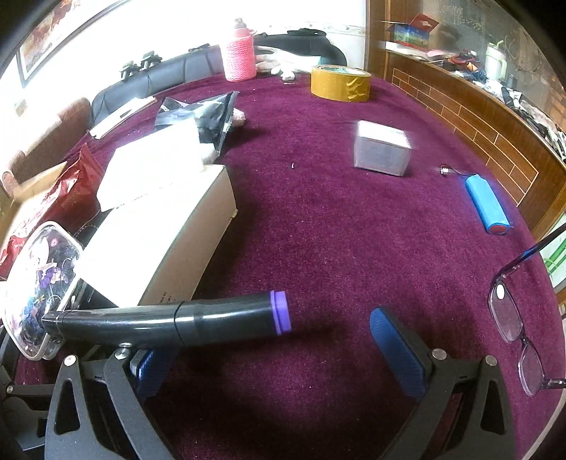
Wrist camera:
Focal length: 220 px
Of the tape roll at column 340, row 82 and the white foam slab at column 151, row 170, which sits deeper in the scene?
The tape roll.

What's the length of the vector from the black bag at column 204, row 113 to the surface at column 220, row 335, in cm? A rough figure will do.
21 cm.

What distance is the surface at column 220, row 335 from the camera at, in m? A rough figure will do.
0.07 m.

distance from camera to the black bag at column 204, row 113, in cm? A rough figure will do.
19 cm.

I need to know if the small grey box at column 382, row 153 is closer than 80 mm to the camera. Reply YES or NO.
NO.

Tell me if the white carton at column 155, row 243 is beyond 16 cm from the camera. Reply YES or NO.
NO.

